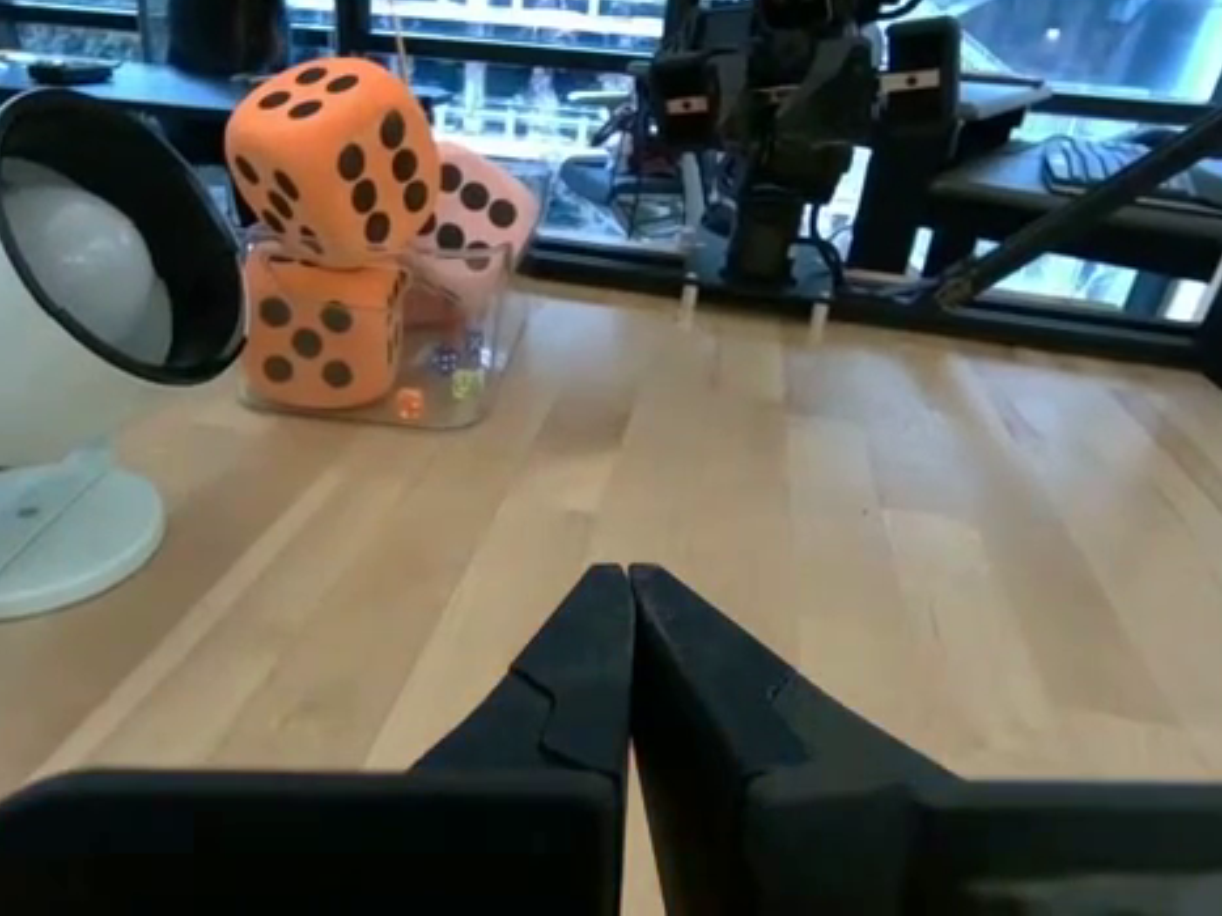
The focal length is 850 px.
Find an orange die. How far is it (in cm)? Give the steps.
Pixel: (333, 160)
Endpoints: (300, 67), (370, 258)
Span in the image = √((370 − 300)² + (258 − 67)²) = 203 px
Physical span ≈ 11.9 cm
Distance = focal length × physical span ÷ span in the image = 850 × 11.9 ÷ 203 = 49.8 cm
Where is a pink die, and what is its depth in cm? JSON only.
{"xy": [485, 218], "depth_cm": 58.8}
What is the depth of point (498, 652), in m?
0.348
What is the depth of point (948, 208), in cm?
121.4
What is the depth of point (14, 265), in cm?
26.3
